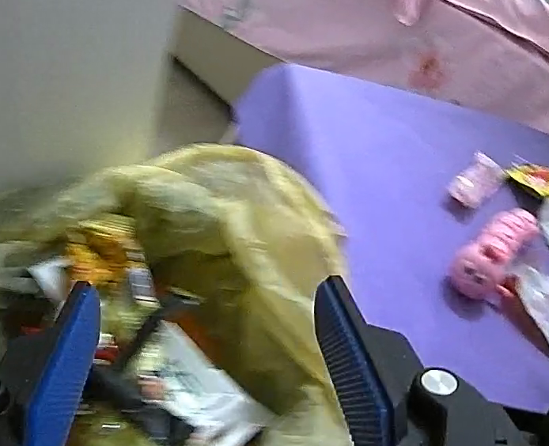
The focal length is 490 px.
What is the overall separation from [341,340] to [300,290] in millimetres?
156

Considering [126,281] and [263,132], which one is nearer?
[126,281]

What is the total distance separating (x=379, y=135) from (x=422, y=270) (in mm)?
169

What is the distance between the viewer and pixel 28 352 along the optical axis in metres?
0.086

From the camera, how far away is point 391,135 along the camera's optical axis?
460mm

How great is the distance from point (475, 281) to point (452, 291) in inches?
0.76

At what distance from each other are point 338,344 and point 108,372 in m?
0.139

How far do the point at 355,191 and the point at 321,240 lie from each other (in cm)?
12.3

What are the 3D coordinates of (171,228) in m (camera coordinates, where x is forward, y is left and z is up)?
(0.305, 0.065, -0.004)

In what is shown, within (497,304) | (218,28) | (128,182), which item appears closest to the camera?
(128,182)

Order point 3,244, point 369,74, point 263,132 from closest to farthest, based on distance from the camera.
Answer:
point 3,244, point 263,132, point 369,74

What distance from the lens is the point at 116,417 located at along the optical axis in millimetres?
202

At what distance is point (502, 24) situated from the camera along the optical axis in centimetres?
73.5

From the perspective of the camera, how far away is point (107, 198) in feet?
0.934

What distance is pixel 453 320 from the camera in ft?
0.990

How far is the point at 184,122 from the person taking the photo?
4.109 feet

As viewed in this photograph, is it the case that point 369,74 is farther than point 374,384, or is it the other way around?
point 369,74

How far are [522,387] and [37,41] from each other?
349 mm

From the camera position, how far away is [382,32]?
2.958ft

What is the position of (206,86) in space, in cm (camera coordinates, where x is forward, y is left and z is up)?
(139.9, 20.0, 40.6)

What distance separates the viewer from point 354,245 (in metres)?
0.325

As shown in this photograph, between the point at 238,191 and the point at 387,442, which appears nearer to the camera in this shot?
the point at 387,442

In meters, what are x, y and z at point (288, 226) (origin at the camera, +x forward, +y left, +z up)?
(0.271, -0.008, -0.002)
